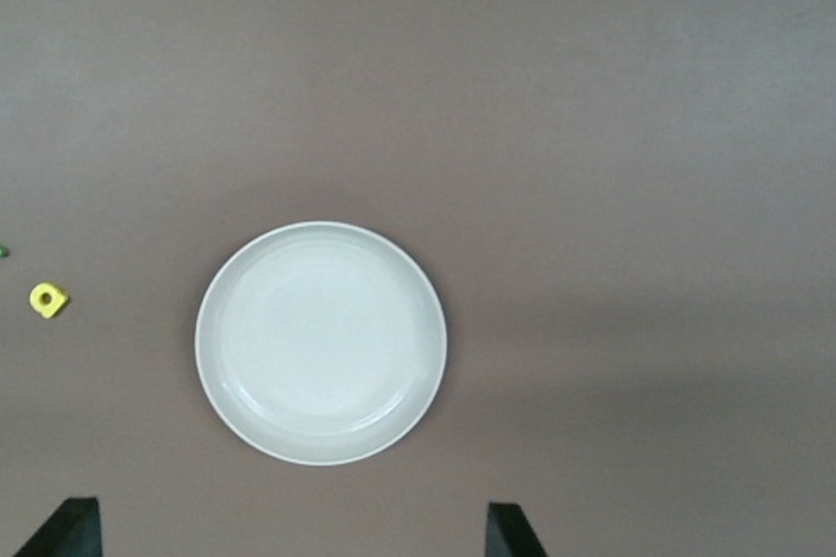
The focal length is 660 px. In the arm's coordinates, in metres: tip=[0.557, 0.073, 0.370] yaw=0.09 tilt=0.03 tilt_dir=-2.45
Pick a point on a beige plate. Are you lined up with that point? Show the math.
Beige plate: at (324, 342)
Spot straight below the gripper: (337, 291)
Gap right in the image ~ -0.011 m
Gap up in the image ~ -0.043 m
Image right, in the arm's axes = (cos(yaw), sin(yaw)) = (cos(0.09), sin(0.09)) = (0.996, 0.090)
Image up, in the arm's axes = (-sin(yaw), cos(yaw)) = (-0.090, 0.996)
Move = gap right * image right + gap up * image up = -0.011 * (0.996, 0.090) + (-0.043) * (-0.090, 0.996) = (-0.007, -0.044) m
Target = tip + move = (0.557, 0.073) + (-0.007, -0.044) = (0.550, 0.029) m
Length of the move = sqrt((-0.007)**2 + (-0.044)**2) = 0.045 m
Lined up (within 0.02 m)? 0.045 >= 0.02, so no
